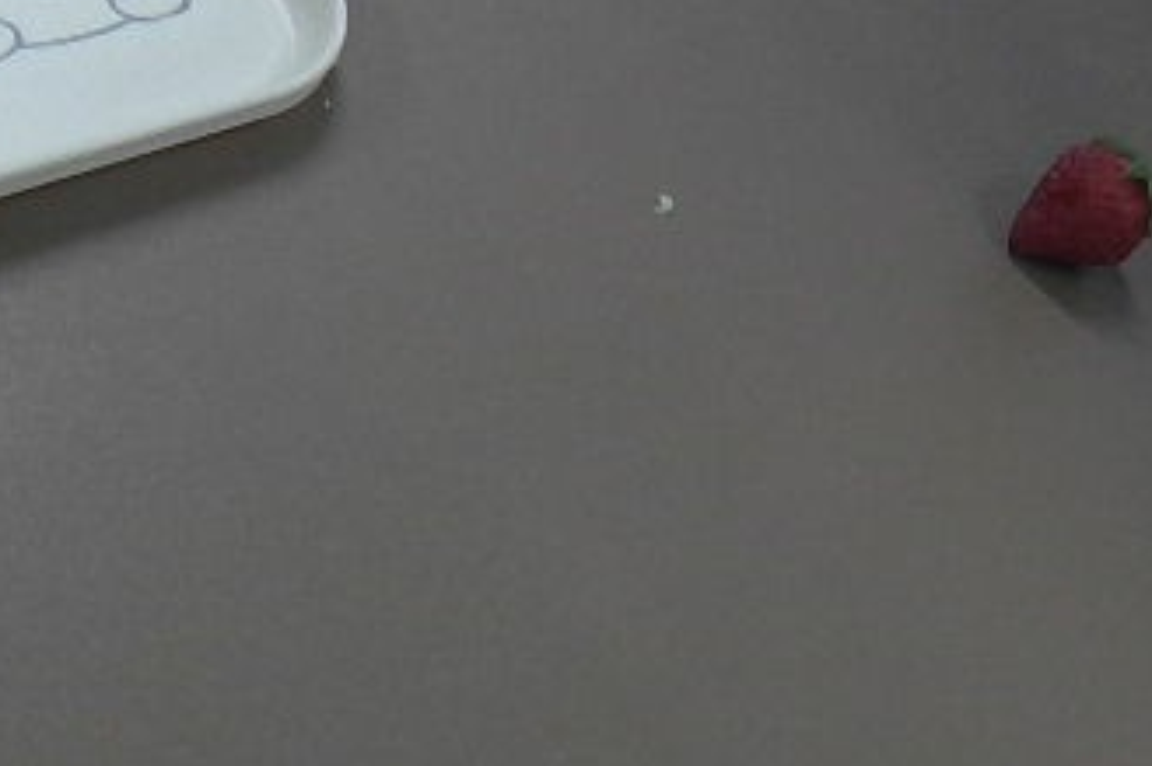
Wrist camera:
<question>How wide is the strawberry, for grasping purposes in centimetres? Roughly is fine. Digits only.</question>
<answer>4</answer>
